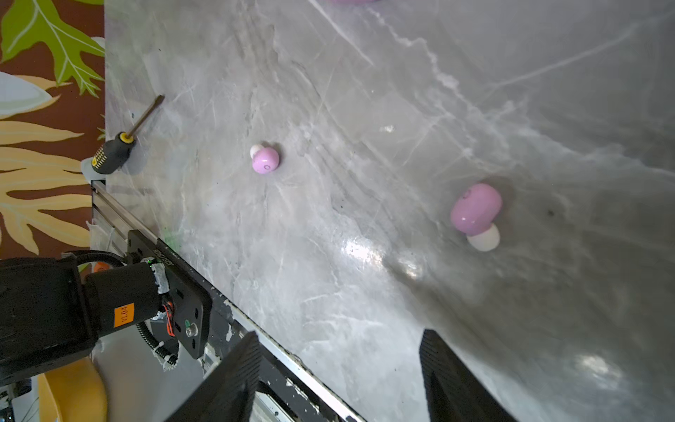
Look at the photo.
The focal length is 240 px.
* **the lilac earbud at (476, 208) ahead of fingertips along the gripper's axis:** 0.027 metres.
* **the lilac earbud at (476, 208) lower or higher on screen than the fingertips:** Higher.
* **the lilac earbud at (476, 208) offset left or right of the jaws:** 0.060 metres right.
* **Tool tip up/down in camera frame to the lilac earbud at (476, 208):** Up.
